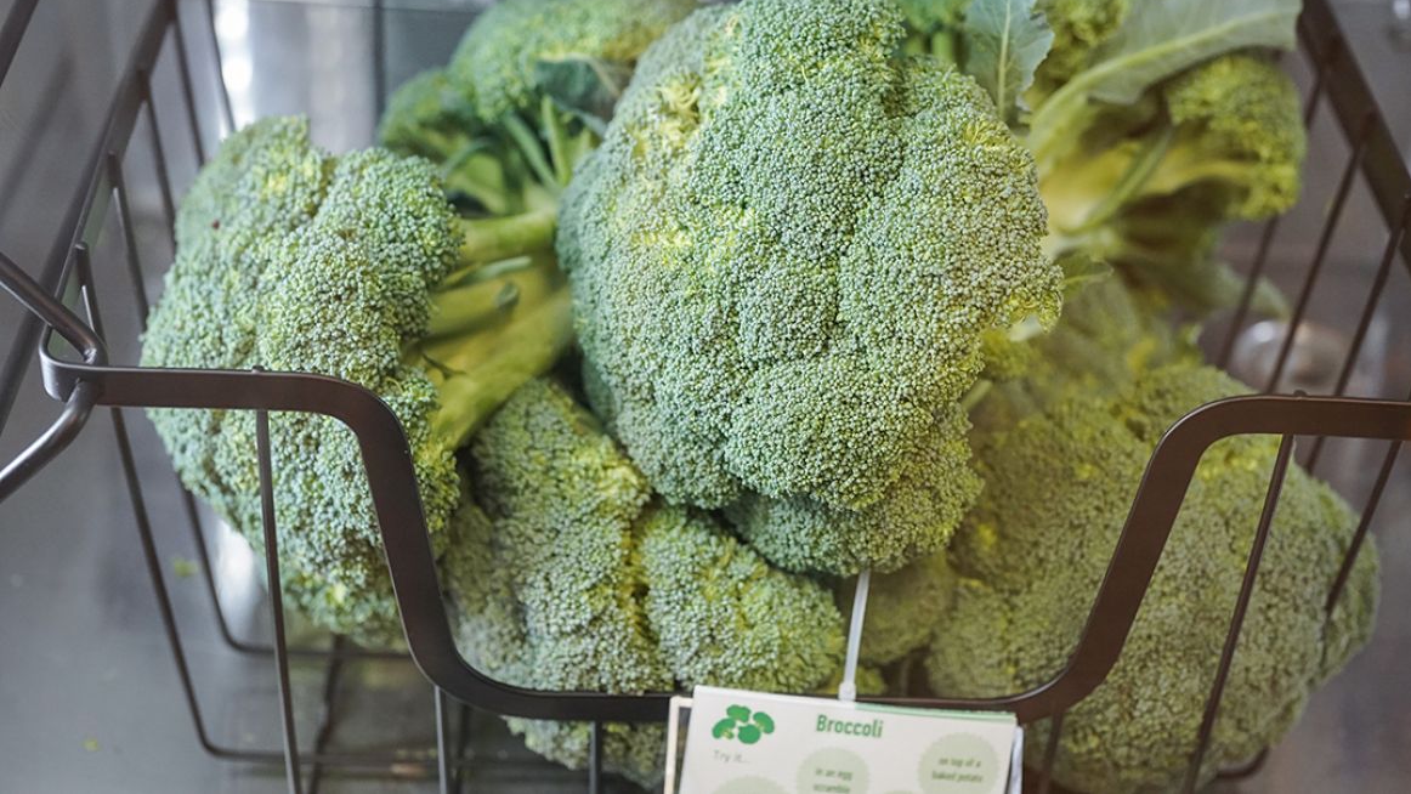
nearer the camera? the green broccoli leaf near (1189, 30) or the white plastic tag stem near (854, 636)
The white plastic tag stem.
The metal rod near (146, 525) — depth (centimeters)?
About 63.5 centimeters.
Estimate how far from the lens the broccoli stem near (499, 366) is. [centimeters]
About 65.5 centimeters.
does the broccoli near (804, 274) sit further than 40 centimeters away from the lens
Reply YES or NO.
YES.
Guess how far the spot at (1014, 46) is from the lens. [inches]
About 25.5 inches.
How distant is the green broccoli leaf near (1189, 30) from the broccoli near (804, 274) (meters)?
About 0.194 meters.
